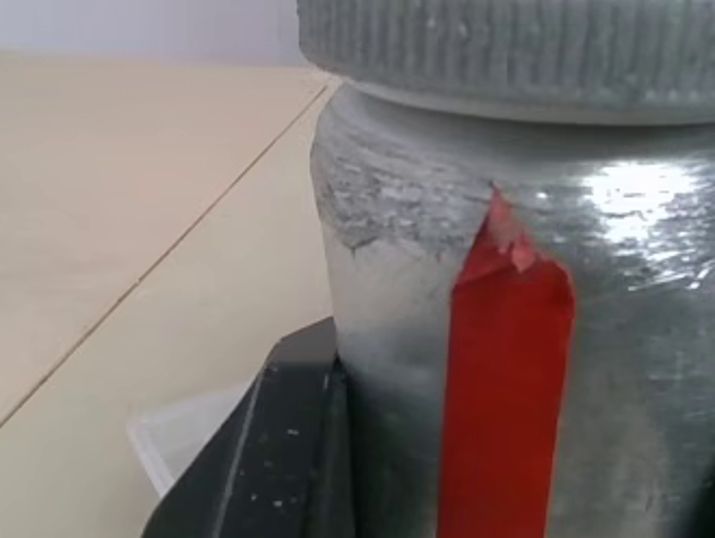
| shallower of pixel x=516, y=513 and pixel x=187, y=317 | pixel x=516, y=513 |
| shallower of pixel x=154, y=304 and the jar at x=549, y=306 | the jar at x=549, y=306 |
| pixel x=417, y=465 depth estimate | 3 in |
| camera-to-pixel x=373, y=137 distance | 3 in |
